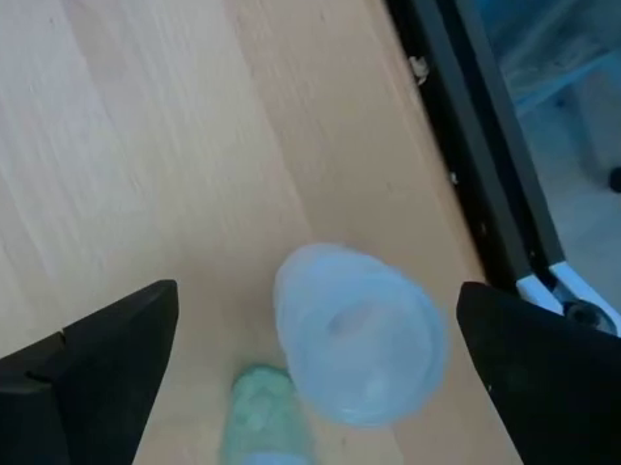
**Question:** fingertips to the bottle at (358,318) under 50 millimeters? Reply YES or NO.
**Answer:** YES

